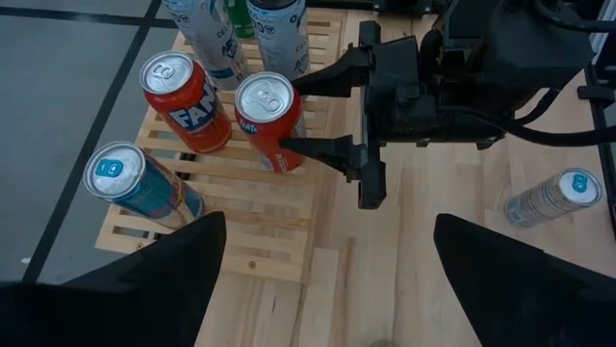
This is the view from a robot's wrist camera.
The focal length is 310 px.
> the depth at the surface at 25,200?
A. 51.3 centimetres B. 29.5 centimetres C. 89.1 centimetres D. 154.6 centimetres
D
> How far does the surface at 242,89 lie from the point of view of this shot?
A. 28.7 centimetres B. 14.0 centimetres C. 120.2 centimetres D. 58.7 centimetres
A
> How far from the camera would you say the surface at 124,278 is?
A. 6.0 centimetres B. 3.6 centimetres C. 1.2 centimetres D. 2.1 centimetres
A
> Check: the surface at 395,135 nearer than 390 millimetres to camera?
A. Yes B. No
A
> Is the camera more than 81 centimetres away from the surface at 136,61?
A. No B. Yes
B
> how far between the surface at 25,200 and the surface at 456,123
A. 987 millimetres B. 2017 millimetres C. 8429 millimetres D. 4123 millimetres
B
